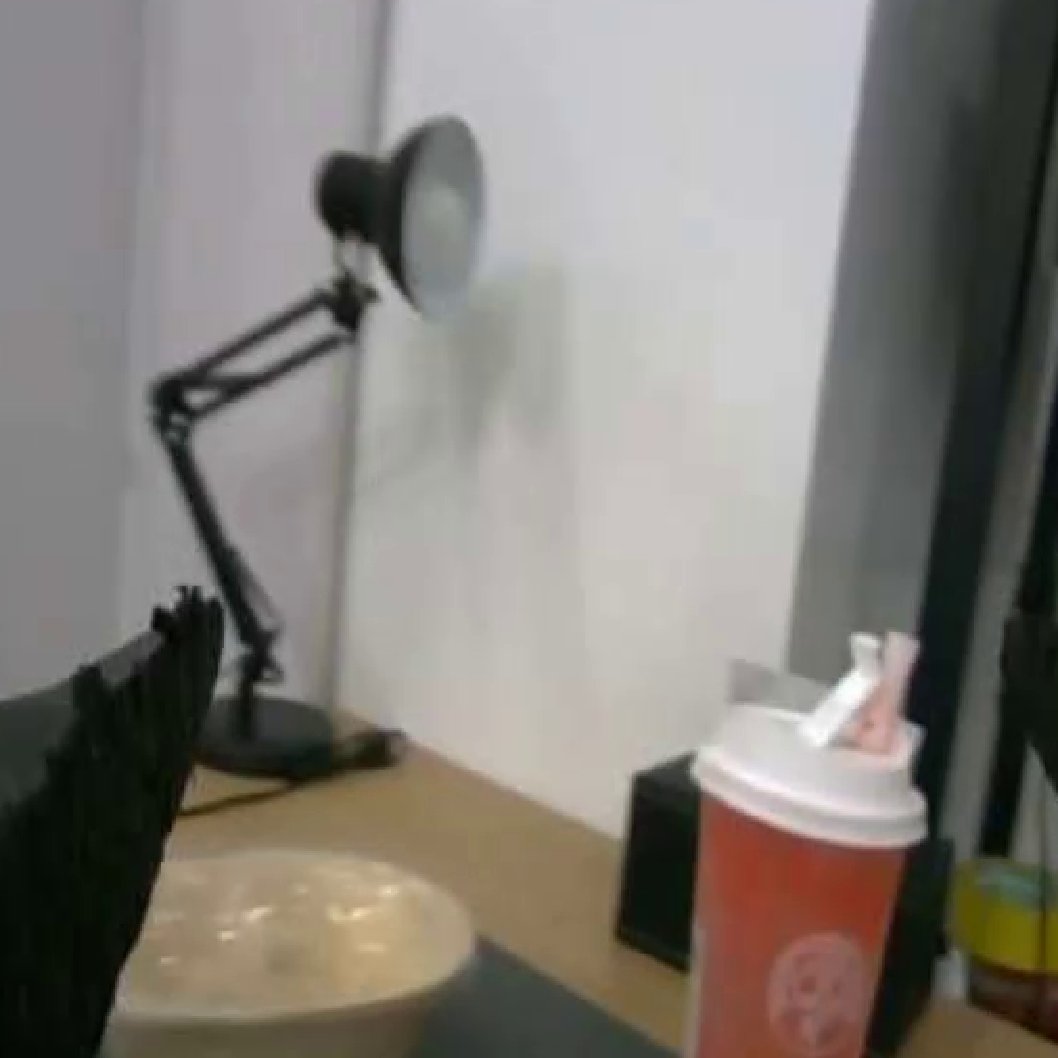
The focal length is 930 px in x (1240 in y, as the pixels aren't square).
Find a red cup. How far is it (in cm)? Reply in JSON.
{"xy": [807, 827], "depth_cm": 33.2}
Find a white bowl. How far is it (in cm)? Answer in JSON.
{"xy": [282, 980], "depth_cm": 50.9}
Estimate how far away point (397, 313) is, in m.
1.010
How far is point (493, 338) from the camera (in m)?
0.931
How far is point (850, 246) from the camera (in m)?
0.728
